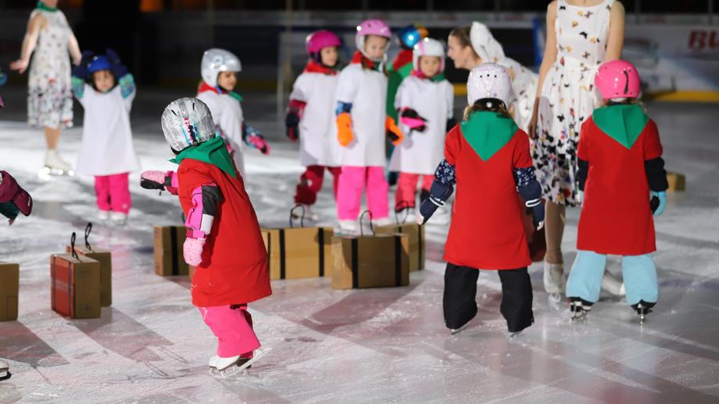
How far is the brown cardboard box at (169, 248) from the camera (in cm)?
1415.3
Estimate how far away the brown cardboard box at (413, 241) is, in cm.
1437.4
